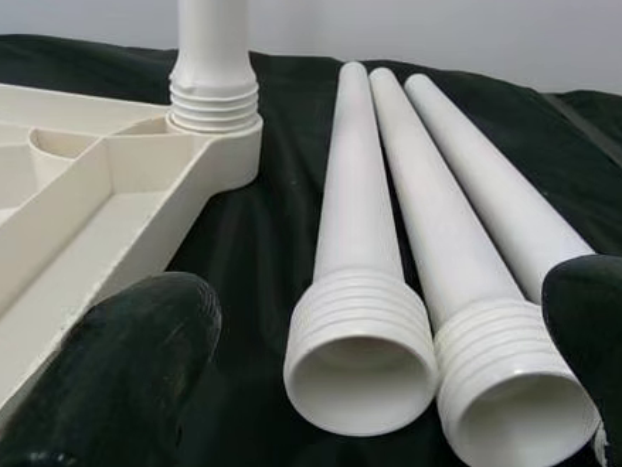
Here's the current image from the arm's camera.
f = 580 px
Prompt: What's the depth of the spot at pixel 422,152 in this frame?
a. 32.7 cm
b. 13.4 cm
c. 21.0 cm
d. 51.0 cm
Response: a.

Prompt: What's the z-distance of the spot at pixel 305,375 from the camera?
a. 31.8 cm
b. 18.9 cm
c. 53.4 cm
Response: b.

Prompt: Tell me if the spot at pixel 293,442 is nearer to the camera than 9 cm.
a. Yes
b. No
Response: b.

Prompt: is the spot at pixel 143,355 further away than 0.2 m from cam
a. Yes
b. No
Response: b.

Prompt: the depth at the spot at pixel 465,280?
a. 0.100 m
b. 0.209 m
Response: b.

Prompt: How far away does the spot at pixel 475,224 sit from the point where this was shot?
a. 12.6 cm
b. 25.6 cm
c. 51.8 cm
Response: b.

